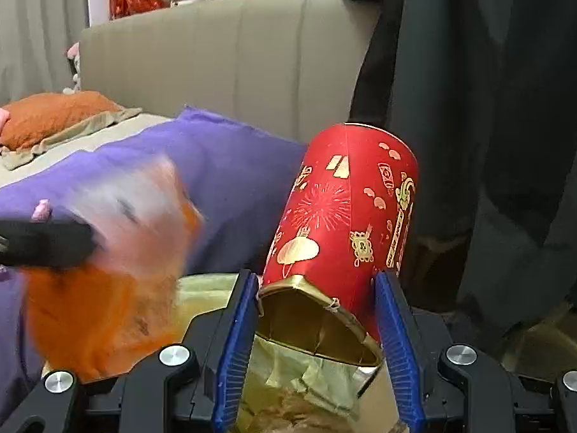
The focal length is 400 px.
[request] Can the camera see the red tube right now? (yes/no)
[reply] Yes
